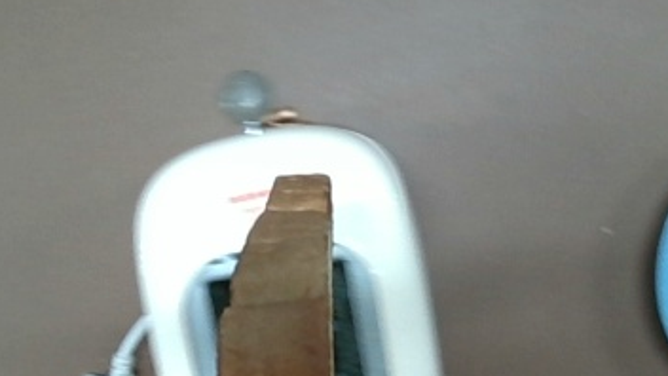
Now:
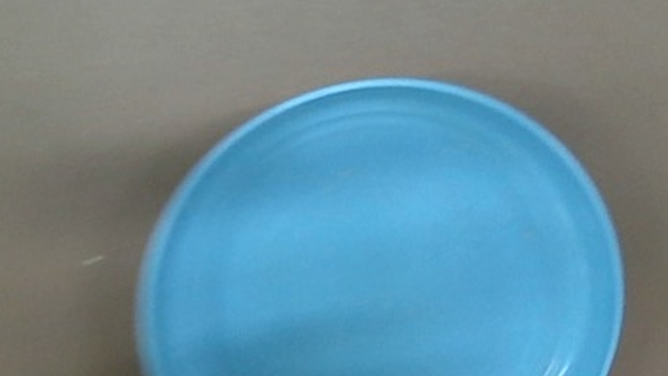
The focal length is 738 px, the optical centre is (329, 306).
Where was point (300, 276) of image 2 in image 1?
out of view
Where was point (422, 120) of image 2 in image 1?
out of view
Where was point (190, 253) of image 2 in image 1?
out of view
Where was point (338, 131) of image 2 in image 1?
out of view
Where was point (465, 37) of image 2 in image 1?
out of view
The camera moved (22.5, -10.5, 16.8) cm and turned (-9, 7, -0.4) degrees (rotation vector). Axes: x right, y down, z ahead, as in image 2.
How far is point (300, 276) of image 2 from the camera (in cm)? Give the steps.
In image 1: out of view, so can't triangulate
Depth ≈ 32.1 cm
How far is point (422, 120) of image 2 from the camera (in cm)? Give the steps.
In image 1: out of view, so can't triangulate
Depth ≈ 29.4 cm
